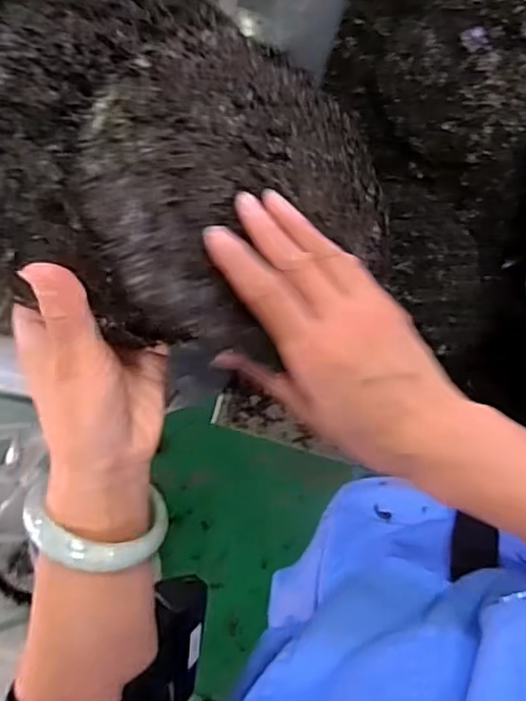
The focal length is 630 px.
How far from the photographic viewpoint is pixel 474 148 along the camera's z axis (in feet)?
2.129

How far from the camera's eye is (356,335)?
308 millimetres

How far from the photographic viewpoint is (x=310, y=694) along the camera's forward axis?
0.315 metres

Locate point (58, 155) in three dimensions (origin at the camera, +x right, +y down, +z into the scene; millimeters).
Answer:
(-96, -98, 315)

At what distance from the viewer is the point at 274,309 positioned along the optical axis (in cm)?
31.2

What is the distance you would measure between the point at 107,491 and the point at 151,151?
176mm

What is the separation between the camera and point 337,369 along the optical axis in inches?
11.85

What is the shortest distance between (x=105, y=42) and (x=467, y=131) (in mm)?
447

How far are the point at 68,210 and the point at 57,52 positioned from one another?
0.082 metres

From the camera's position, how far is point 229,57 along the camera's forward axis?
1.186 feet

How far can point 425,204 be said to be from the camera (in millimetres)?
617

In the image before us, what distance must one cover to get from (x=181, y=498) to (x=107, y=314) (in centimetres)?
121.9

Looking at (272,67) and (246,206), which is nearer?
(246,206)

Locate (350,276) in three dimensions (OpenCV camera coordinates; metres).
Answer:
(0.049, -0.042, 0.333)

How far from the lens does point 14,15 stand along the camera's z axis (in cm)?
31.2

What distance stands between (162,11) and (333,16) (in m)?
0.405

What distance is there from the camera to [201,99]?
34.4 cm

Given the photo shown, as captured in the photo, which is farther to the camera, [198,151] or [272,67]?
[272,67]

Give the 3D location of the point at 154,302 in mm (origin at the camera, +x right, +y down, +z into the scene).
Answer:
(-47, -26, 304)

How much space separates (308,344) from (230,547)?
1.277m
